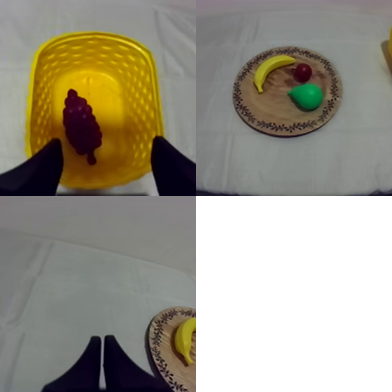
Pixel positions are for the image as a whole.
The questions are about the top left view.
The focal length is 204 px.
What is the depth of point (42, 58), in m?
0.278
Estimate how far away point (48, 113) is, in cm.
32.0
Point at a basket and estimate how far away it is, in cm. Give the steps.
Location: (90, 38)
Edge pixels: (26, 110), (161, 110)
Size in pixels = 161 - 26 = 135 px
Real size: about 18.1 cm
Depth = focal length * real size / size in pixels = 204 * 18.1 / 135 = 27.4 cm
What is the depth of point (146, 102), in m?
0.310
